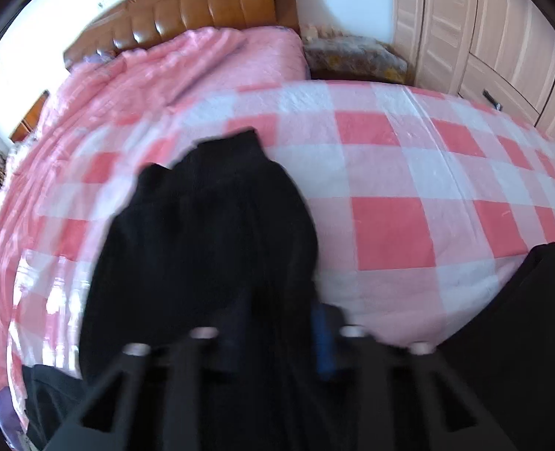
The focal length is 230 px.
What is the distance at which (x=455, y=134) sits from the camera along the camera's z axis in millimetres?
174

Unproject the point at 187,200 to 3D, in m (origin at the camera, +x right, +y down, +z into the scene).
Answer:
(-0.061, -0.018, 0.147)

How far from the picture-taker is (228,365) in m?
0.062

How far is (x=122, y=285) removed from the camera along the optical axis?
131mm

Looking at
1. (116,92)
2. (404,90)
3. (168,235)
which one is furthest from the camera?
(116,92)

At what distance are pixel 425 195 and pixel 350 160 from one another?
0.066 meters

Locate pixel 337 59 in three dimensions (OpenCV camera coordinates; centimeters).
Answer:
(29.8, -84.0, 89.8)

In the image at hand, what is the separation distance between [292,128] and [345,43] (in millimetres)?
1189

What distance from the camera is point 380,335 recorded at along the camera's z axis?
0.347 ft

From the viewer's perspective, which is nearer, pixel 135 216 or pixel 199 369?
pixel 199 369

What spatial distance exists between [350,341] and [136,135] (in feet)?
1.104

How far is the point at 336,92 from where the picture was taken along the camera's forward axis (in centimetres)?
22.3

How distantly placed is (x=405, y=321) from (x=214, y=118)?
25.4cm

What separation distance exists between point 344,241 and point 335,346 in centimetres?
7.7

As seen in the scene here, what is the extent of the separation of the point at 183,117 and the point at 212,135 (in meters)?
0.072

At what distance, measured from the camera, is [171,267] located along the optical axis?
0.436 ft

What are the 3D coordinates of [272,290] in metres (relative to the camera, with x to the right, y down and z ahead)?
(-0.003, 0.035, 0.120)

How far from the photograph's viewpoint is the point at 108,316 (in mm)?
118

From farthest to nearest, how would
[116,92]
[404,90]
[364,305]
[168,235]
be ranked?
[116,92] → [404,90] → [168,235] → [364,305]

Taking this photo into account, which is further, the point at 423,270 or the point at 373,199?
the point at 373,199

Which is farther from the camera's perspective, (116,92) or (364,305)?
(116,92)

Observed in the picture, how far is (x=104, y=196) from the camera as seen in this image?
20.9 cm

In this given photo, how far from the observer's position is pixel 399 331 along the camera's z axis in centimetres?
10.5
